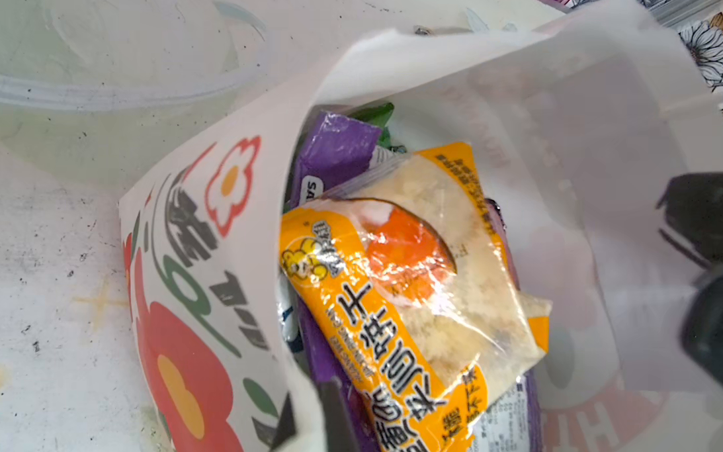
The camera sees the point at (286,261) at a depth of 0.121 m.
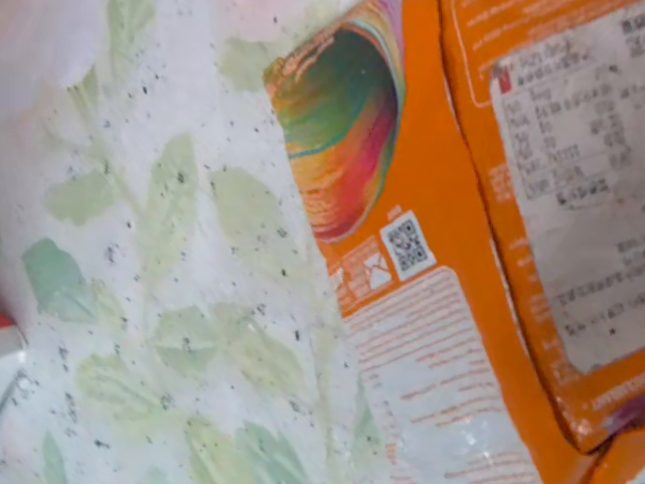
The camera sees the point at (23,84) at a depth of 0.329 m.
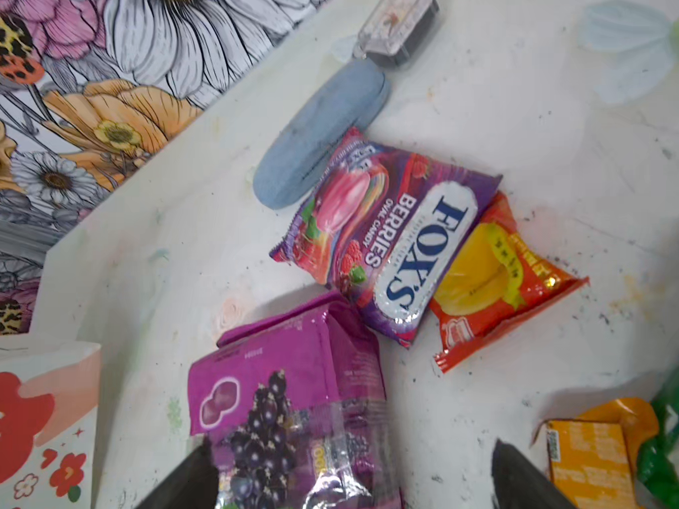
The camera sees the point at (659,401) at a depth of 0.143 m.
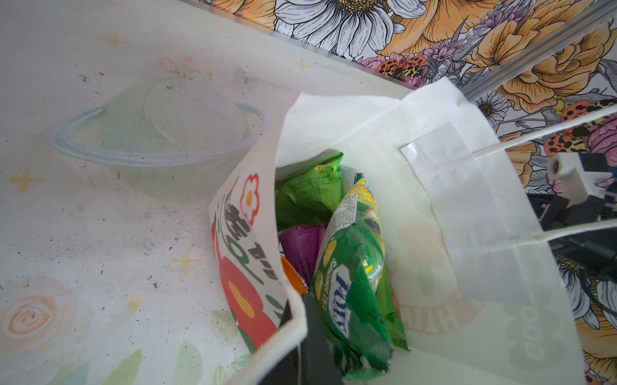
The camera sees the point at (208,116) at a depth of 0.353 m.
